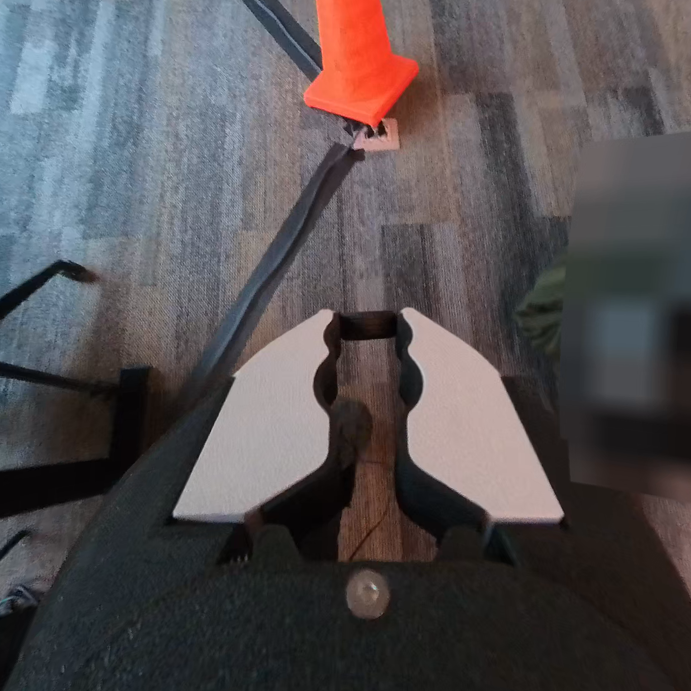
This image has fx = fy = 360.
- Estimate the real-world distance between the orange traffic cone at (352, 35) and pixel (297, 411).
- Roughly 130 cm.
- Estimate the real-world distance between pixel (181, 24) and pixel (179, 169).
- Roughly 64 cm.
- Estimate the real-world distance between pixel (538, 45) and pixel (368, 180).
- Roughly 84 cm.
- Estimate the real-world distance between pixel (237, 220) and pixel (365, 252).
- Roughly 43 cm.
